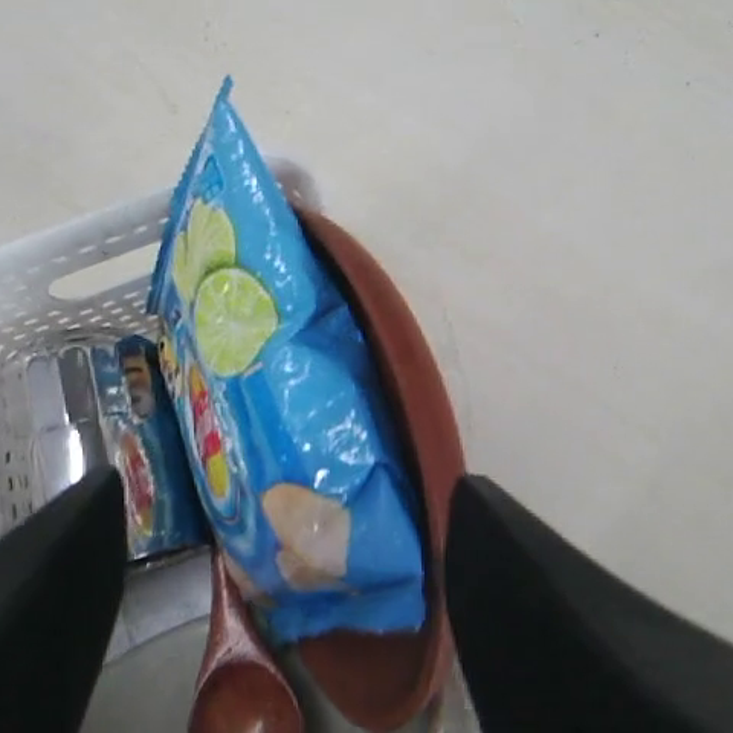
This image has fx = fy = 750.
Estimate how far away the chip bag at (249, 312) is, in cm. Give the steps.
True size ≈ 12.7 cm
Edges: (197, 143), (348, 626)
Size in the image = √((348 − 197)² + (626 − 143)²) = 506 px
Depth = focal length × true size ÷ size in the image = 750 × 12.7 ÷ 506 = 18.8 cm
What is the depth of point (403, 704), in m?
0.18
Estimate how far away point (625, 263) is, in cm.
29.1
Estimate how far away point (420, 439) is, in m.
0.16
